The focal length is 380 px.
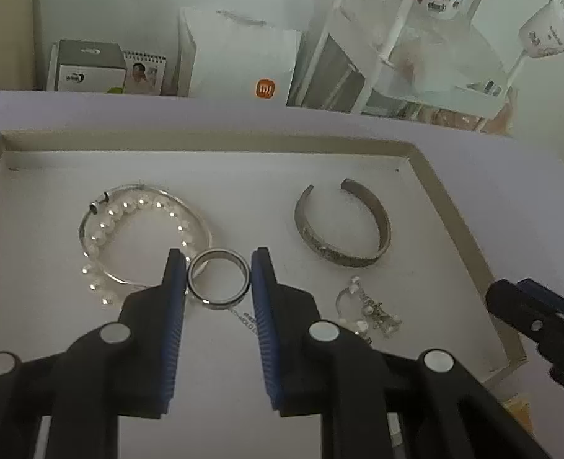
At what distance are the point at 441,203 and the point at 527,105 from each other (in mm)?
1359

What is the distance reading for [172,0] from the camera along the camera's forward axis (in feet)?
1.99

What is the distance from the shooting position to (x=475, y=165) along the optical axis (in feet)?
1.19

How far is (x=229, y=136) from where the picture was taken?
227 millimetres

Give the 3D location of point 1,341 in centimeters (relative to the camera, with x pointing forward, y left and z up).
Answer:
(12.8, 11.7, -5.5)

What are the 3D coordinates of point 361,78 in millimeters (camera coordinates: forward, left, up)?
(695, -163, 287)

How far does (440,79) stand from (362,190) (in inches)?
13.89

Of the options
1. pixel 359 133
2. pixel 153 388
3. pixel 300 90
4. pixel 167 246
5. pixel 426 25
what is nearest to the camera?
pixel 153 388

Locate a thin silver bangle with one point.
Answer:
(133, 240)

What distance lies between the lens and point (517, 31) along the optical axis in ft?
2.82

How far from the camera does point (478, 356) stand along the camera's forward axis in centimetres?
21.9

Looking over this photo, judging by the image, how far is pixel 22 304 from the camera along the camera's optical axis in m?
0.14

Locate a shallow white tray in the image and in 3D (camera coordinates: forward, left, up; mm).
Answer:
(209, 141), at (223, 44, 53)

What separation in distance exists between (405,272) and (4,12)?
55.5cm

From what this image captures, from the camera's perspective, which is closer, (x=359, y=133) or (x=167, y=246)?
(x=167, y=246)

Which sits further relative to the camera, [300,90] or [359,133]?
[300,90]

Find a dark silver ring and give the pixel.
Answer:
(219, 304)

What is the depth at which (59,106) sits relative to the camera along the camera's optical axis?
8.61 inches

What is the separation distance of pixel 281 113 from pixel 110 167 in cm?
14.8

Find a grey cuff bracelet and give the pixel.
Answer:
(344, 252)

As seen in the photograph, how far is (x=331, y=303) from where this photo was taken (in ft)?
0.69
